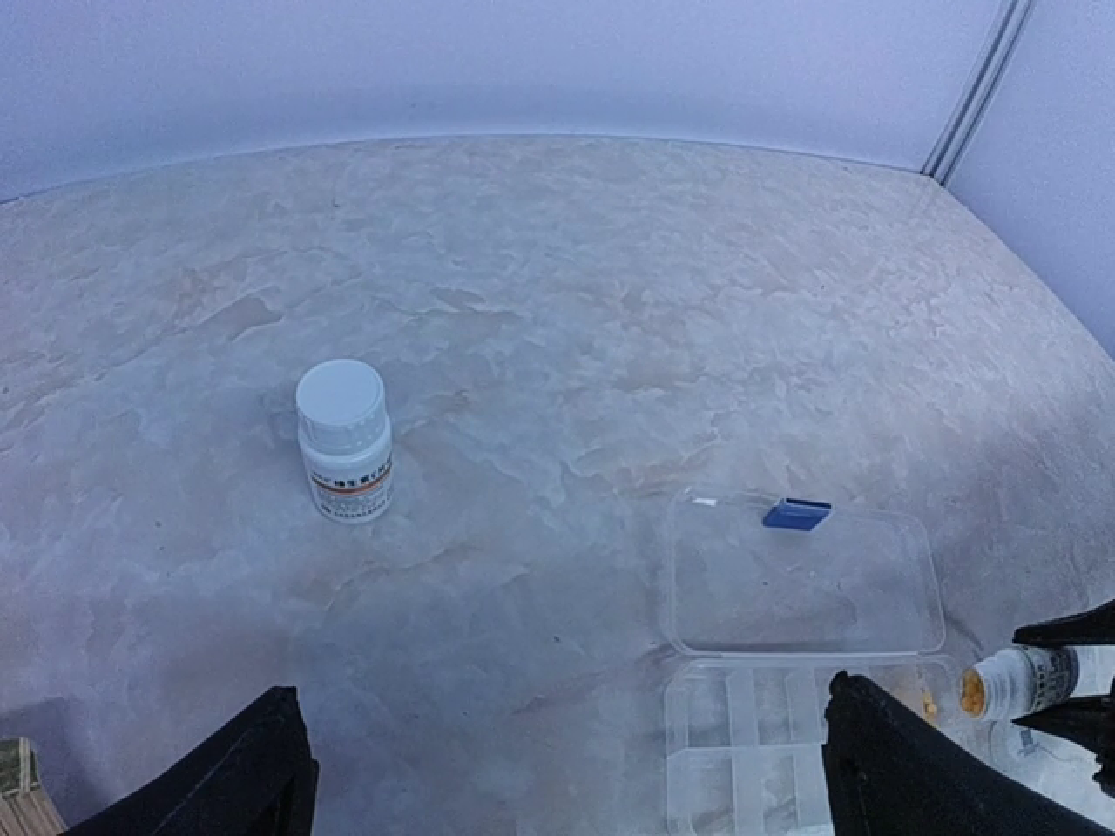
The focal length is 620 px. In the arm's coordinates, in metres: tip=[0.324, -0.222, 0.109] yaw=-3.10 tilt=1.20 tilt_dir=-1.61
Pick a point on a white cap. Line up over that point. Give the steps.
White cap: pixel (342, 417)
Going straight down, the gripper lands at: (503, 794)
Gap right in the image ≈ -0.060 m
Gap up in the image ≈ 0.098 m
Image right, in the arm's axes = (cos(yaw), sin(yaw)) = (cos(-3.10), sin(-3.10)) = (-0.999, -0.042)
Image up, in the arm's axes = (-sin(yaw), cos(yaw)) = (0.042, -0.999)
Move = gap right × image right + gap up × image up = -0.060 × (-0.999, -0.042) + 0.098 × (0.042, -0.999) = (0.064, -0.095) m
Target = tip + move = (0.324, -0.222) + (0.064, -0.095) = (0.388, -0.317) m
Distance to move = √(0.064² + (-0.095)²) = 0.115 m
Already lined up (within 0.02 m)? 0.115 ≥ 0.02, so no
